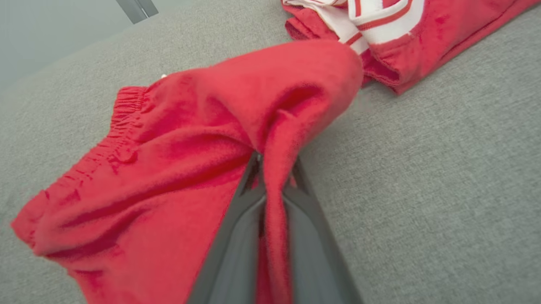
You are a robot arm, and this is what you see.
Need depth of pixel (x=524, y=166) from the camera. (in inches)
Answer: approximately 4.9 in
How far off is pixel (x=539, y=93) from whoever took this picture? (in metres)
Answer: approximately 0.141 m
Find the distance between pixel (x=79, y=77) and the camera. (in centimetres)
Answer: approximately 30.0 cm
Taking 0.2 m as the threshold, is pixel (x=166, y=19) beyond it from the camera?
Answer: yep
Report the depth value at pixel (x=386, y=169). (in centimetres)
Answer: approximately 14.2 cm
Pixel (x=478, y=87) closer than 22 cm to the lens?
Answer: yep
